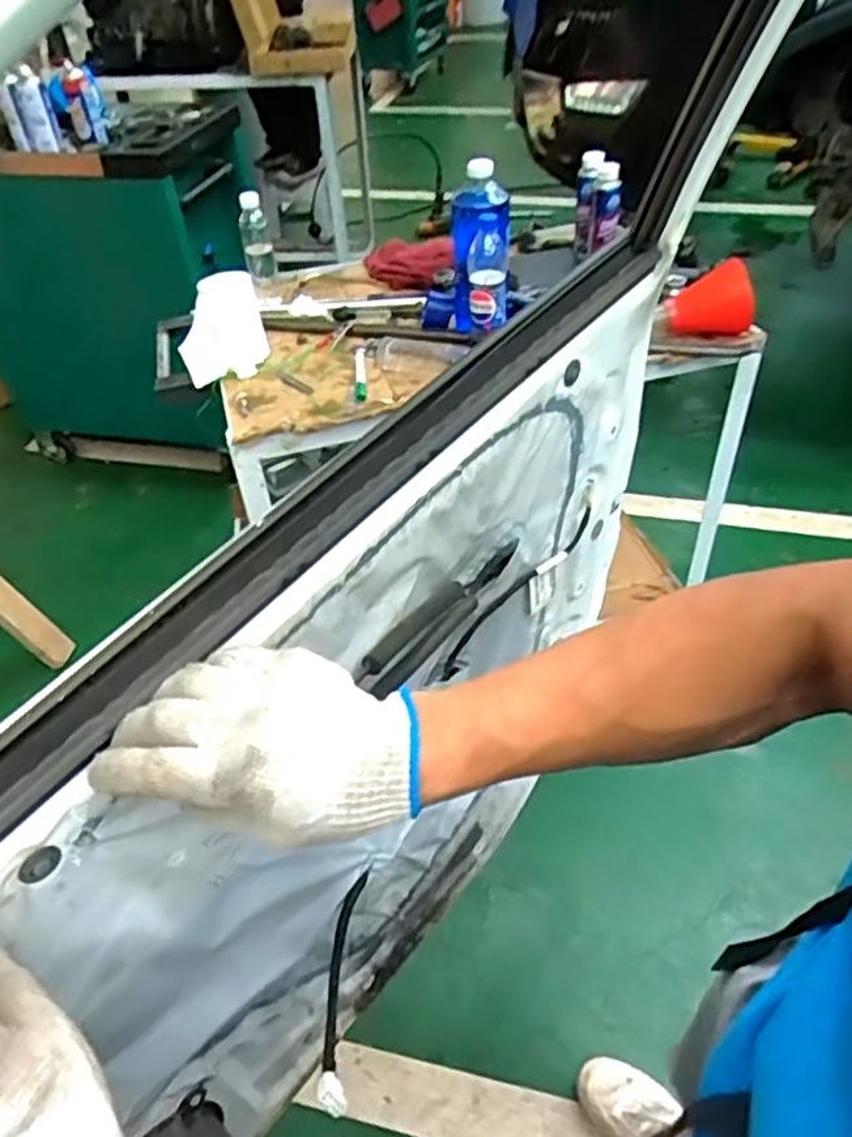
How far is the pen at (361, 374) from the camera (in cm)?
129.8
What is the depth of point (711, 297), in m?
1.254
